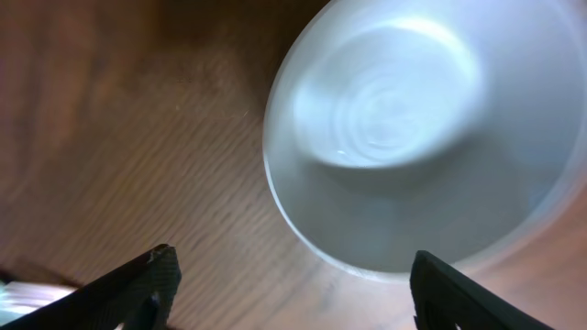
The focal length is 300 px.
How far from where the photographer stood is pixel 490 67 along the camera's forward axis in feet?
0.46

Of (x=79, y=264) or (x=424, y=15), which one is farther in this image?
(x=79, y=264)

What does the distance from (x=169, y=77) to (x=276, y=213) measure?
9.0 centimetres

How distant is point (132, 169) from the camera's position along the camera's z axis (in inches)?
6.23

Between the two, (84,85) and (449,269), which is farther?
(84,85)

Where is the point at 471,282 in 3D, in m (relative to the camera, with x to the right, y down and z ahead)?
(0.044, 0.029, 0.072)

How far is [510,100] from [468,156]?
0.106 ft

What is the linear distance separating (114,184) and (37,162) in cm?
4.0

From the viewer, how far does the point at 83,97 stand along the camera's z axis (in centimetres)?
14.5

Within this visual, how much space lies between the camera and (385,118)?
0.15m

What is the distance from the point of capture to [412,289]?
0.313 ft

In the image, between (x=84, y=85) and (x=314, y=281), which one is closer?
(x=84, y=85)

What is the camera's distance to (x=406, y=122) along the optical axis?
0.15 meters

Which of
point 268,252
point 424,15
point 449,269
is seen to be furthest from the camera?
point 268,252

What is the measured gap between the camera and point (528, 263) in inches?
7.41

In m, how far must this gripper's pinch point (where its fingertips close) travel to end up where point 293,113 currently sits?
0.08

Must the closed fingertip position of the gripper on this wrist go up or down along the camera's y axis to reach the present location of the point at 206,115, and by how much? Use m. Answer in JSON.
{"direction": "up", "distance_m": 0.059}

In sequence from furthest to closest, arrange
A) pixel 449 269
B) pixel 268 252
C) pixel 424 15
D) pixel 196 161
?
pixel 268 252
pixel 196 161
pixel 424 15
pixel 449 269

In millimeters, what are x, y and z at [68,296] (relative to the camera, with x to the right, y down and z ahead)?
(-46, 27, 61)

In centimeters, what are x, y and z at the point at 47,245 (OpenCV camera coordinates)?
(-14.3, 4.8, 17.3)

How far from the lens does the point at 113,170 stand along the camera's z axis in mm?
158

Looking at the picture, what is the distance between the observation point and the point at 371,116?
0.497ft

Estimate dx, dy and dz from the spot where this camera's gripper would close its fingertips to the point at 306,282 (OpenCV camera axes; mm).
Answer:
(10, 41, 93)

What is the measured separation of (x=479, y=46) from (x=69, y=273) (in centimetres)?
25.9

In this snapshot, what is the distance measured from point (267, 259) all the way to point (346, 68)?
11.8 cm

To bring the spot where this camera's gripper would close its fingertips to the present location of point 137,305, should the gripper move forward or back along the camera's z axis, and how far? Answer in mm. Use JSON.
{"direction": "back", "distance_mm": 21}
